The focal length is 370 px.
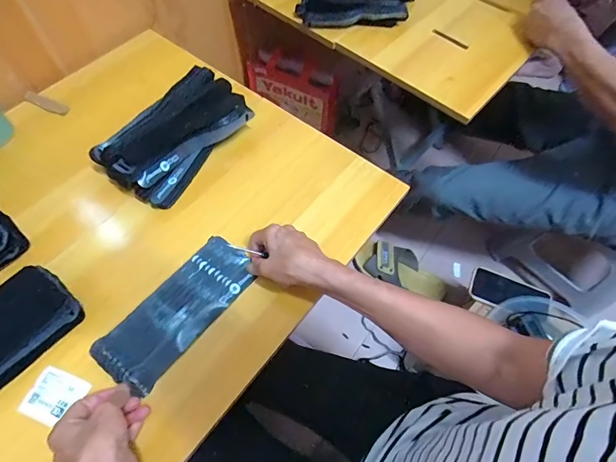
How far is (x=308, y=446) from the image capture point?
518mm

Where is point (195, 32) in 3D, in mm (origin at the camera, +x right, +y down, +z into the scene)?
(-253, -446, 829)

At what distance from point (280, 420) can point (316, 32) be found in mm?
706

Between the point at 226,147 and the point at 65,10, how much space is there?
15.13 inches

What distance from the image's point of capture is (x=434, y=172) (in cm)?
81.2

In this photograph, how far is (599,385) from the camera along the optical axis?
24.7cm

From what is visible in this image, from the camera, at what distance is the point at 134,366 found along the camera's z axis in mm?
418

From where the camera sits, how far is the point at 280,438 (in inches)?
20.43

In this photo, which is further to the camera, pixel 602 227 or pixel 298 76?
pixel 298 76

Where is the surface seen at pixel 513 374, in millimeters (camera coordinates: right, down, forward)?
(190, 133, 343)

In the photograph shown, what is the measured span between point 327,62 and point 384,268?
0.597 metres

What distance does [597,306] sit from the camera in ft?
3.018

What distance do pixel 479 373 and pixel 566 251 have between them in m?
0.717

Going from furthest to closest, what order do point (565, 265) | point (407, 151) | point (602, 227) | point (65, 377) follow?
1. point (407, 151)
2. point (565, 265)
3. point (602, 227)
4. point (65, 377)

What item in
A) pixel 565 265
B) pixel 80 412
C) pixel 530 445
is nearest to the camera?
pixel 530 445

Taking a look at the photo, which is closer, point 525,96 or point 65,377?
point 65,377

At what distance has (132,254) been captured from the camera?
525 millimetres

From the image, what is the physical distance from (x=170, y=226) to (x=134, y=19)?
459 mm

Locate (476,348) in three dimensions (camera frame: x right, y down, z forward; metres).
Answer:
(0.163, 0.114, 0.359)

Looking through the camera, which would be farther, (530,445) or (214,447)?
(214,447)

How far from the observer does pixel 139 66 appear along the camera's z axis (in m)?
0.633

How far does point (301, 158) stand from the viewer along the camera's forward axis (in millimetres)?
615

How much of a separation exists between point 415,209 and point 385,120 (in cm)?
46.2
